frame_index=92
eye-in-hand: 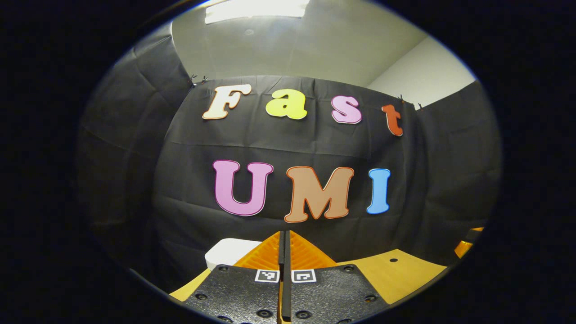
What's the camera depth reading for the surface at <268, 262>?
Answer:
8.1cm
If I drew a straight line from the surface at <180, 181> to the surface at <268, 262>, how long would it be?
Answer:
76.0cm
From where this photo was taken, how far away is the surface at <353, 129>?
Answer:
68.5cm
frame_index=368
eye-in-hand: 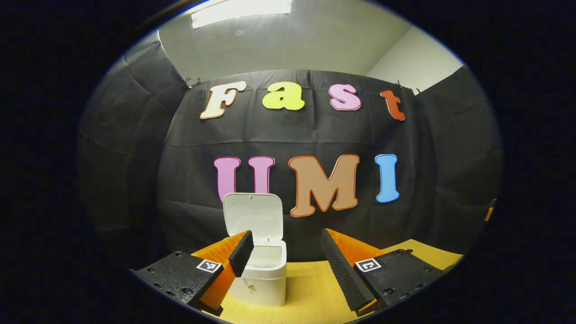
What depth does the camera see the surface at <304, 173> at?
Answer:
59.1cm
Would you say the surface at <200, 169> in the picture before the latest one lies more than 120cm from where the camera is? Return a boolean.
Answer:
false
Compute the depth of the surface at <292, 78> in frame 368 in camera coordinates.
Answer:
72.4cm
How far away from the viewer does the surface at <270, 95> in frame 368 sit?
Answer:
70.5cm
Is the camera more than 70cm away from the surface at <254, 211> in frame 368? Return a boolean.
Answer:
false
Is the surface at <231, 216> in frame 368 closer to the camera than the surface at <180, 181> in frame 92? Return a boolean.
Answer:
true
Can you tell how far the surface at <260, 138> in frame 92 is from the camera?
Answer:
67.5cm
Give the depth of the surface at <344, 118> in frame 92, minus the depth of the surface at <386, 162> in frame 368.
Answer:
10.0cm
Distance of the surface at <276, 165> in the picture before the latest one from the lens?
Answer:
64.3cm
